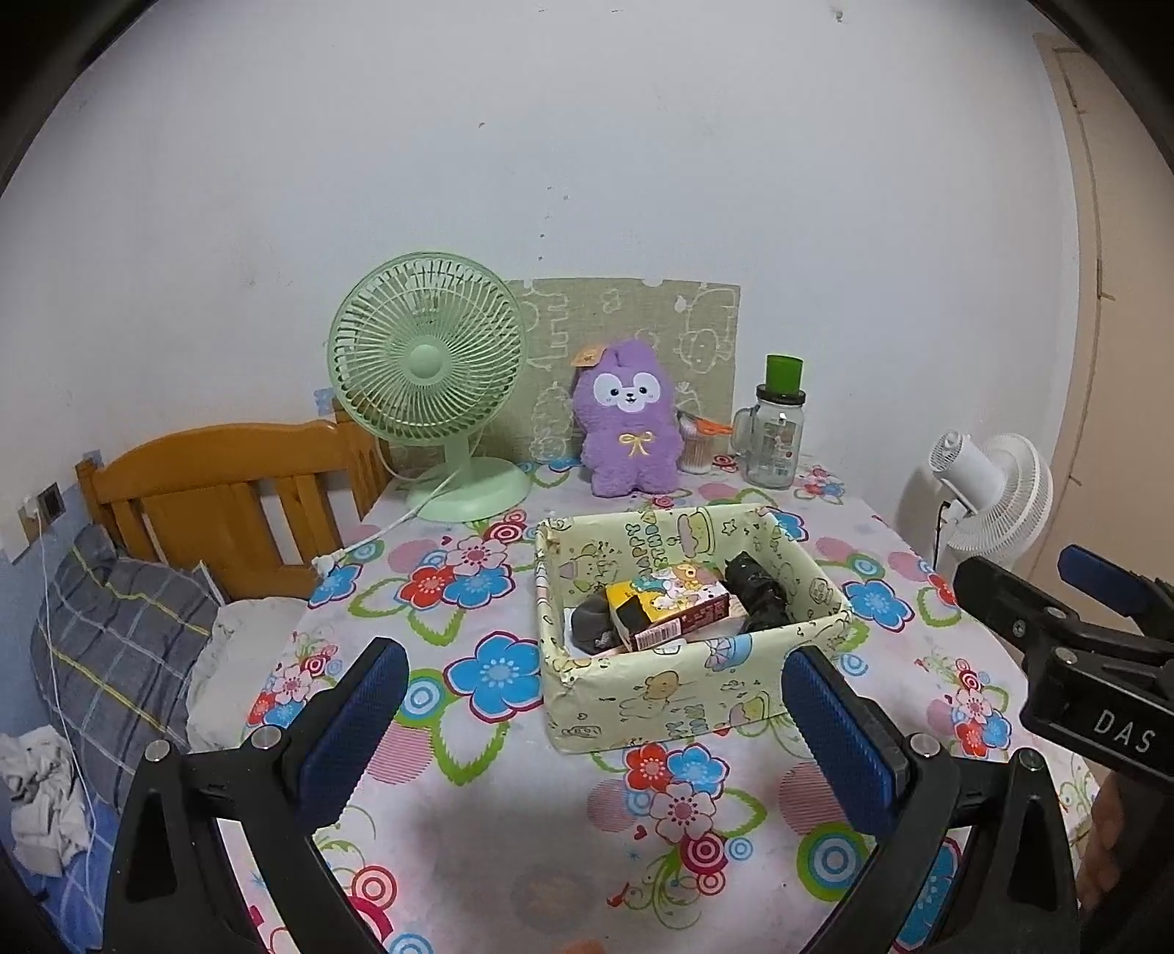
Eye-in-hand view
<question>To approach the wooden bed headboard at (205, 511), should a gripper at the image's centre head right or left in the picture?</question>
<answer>Left</answer>
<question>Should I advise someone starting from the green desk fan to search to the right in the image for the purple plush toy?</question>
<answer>Yes</answer>
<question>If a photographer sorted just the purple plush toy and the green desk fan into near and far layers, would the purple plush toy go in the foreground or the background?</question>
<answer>The background</answer>
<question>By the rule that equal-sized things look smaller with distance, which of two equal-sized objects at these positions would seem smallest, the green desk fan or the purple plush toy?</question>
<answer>The purple plush toy</answer>
